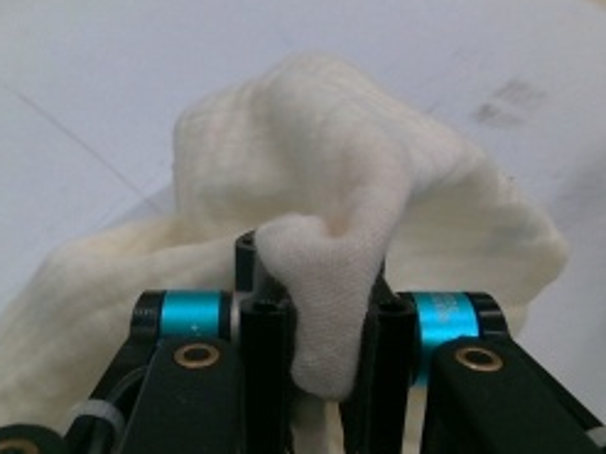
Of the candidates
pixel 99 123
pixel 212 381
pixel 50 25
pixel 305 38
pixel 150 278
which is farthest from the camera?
pixel 305 38

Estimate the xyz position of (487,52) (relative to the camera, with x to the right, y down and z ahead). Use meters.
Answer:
(0.105, -0.101, 0.323)

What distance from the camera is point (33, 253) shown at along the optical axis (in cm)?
19.1

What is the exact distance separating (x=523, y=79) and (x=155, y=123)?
8.17 inches

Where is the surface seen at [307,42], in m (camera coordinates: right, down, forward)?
(0.002, -0.100, 0.296)

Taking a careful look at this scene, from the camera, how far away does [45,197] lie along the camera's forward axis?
8.11 inches

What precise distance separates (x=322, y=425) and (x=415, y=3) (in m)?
0.31

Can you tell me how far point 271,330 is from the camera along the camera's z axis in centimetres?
8.0

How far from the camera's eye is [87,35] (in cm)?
26.4

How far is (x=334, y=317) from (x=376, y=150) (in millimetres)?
34

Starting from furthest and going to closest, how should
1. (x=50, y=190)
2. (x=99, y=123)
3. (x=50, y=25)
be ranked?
(x=50, y=25) → (x=99, y=123) → (x=50, y=190)

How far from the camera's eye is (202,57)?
0.893 feet

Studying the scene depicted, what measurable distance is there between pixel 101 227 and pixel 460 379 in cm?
16.9

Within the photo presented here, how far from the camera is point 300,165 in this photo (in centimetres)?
11.3

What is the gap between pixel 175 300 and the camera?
0.274 ft

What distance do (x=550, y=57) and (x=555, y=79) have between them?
2.0 centimetres

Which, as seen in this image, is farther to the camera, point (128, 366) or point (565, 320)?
point (565, 320)

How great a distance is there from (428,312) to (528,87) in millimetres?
266

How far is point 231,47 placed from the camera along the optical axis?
0.28 meters

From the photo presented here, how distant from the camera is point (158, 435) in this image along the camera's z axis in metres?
0.05

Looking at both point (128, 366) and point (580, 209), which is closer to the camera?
point (128, 366)

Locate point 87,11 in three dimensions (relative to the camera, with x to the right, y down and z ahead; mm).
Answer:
(-114, -114, 274)

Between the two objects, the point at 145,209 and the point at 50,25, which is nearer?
the point at 145,209
